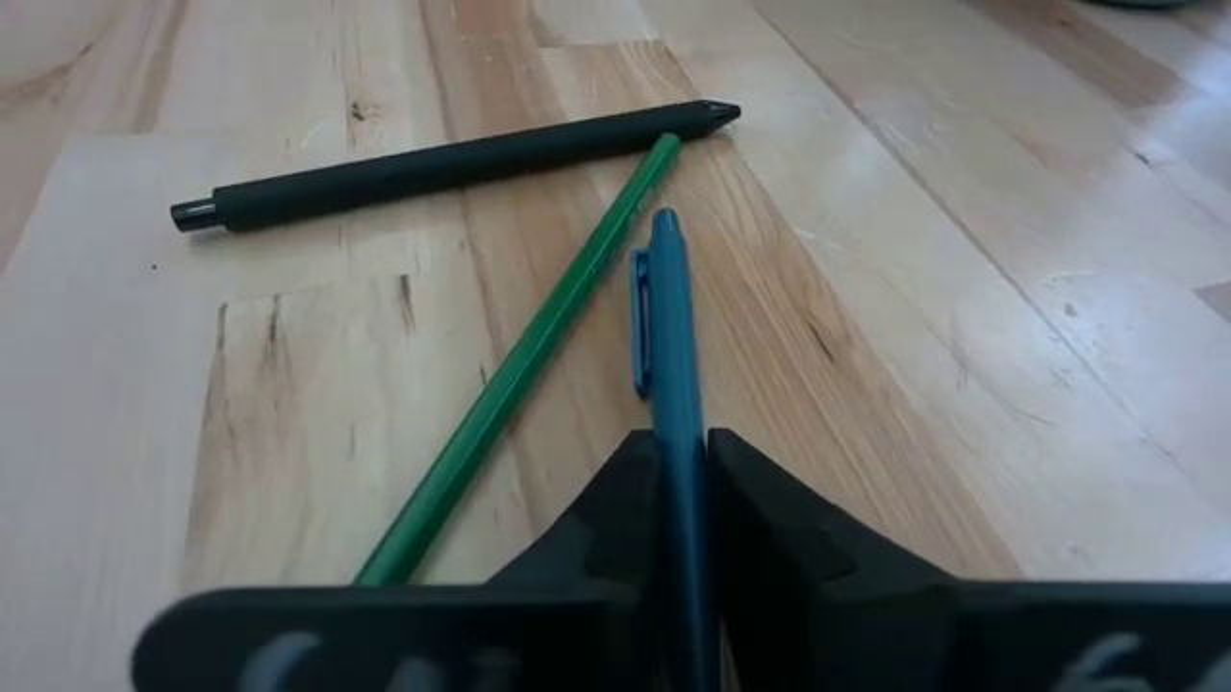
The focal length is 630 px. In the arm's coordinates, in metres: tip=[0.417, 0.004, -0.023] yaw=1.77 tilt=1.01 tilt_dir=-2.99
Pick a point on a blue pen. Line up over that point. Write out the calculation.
Blue pen: at (664, 366)
Spot straight below the gripper: (679, 460)
Error right in the picture ~ -0.004 m
Error up in the picture ~ 0.012 m
Picture right, in the arm's axes = (cos(yaw), sin(yaw)) = (cos(1.77), sin(1.77)) = (-0.198, 0.980)
Picture up, in the arm's axes = (-sin(yaw), cos(yaw)) = (-0.980, -0.198)
Move = error right * picture right + error up * picture up = -0.004 * (-0.198, 0.980) + 0.012 * (-0.980, -0.198) = (-0.011, -0.006) m
Target = tip + move = (0.417, 0.004) + (-0.011, -0.006) = (0.406, -0.002) m
Length of the move = sqrt((-0.011)**2 + (-0.006)**2) = 0.013 m
Already lined up (within 0.02 m)? 0.013 < 0.02, so yes
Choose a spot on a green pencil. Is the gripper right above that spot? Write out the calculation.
Green pencil: at (516, 375)
Spot straight below the gripper: (679, 460)
Error right in the picture ~ -0.029 m
Error up in the picture ~ 0.011 m
Picture right, in the arm's axes = (cos(yaw), sin(yaw)) = (cos(1.77), sin(1.77)) = (-0.198, 0.980)
Picture up, in the arm's axes = (-sin(yaw), cos(yaw)) = (-0.980, -0.198)
Move = error right * picture right + error up * picture up = -0.029 * (-0.198, 0.980) + 0.011 * (-0.980, -0.198) = (-0.005, -0.031) m
Target = tip + move = (0.417, 0.004) + (-0.005, -0.031) = (0.412, -0.027) m
Length of the move = sqrt((-0.005)**2 + (-0.031)**2) = 0.031 m
Lined up (within 0.02 m)? 0.031 >= 0.02, so no
